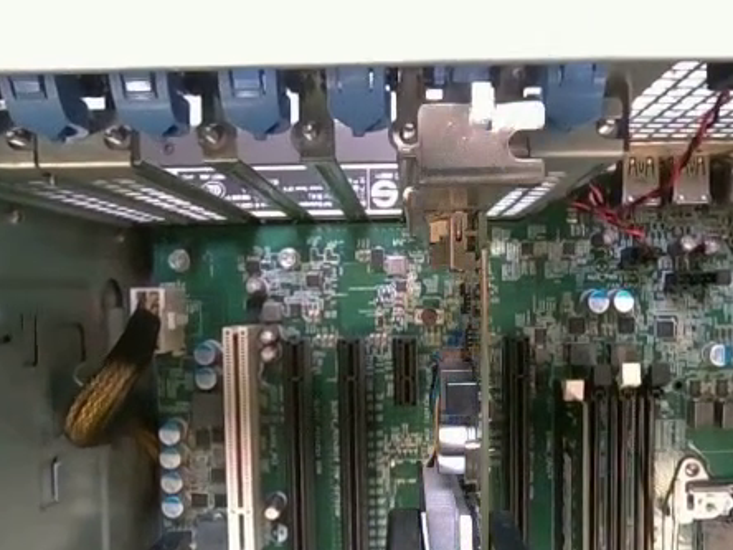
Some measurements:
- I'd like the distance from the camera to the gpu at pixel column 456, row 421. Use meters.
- around 0.144 meters
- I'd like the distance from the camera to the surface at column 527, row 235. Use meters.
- around 0.242 meters
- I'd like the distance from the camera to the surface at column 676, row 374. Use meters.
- around 0.236 meters
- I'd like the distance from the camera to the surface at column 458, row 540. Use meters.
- around 0.124 meters
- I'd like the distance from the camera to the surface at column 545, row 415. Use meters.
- around 0.239 meters
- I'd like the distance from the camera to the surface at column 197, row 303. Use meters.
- around 0.249 meters
